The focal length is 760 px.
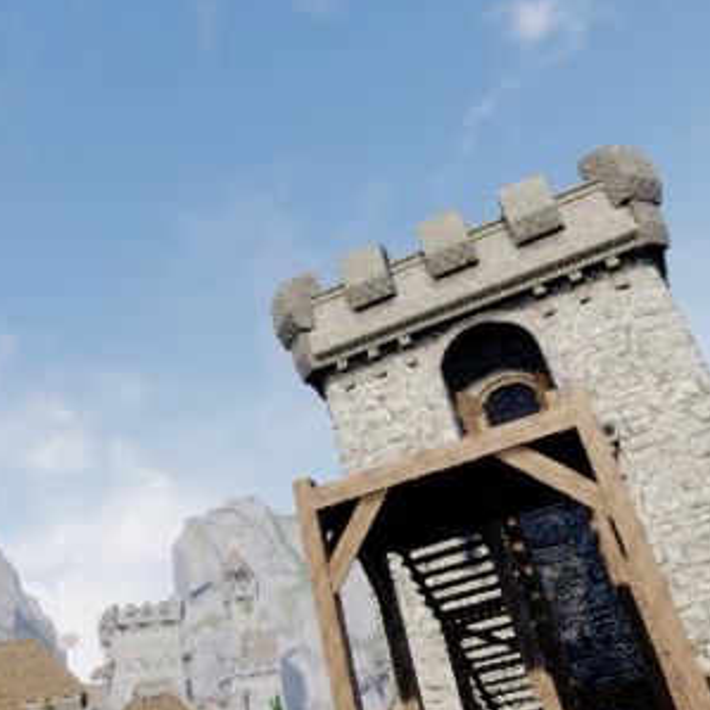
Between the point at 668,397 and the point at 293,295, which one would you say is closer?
the point at 668,397

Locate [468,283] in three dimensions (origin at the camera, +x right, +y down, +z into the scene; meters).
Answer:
(3.22, -2.05, 22.36)

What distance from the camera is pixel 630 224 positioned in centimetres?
2142

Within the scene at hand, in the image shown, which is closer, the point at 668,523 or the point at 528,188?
the point at 668,523

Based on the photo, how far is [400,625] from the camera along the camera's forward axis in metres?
12.4

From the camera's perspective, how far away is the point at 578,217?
72.3 feet

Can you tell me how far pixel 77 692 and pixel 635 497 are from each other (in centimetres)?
5555

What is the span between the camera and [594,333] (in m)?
21.0

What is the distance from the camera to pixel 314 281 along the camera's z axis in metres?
24.6

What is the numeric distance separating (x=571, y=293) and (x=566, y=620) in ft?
28.7

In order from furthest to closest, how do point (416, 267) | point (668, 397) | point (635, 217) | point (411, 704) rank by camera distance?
point (416, 267) → point (635, 217) → point (668, 397) → point (411, 704)

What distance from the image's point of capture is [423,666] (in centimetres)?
1859

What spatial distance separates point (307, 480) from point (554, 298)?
13.1 m

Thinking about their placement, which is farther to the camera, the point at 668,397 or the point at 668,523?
the point at 668,397

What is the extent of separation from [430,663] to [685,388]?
9.26 meters

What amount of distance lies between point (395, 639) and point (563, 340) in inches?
447

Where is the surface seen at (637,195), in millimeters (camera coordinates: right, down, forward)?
(7612, -4320, 21556)

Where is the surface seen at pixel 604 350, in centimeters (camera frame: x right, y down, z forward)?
(651, -11, 2072)

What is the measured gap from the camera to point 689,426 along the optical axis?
19.2 metres

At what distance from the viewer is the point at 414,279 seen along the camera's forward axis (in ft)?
75.7

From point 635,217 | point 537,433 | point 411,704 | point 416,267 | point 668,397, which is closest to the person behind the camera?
point 537,433

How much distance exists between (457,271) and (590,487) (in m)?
13.7

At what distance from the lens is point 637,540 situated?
9009 mm
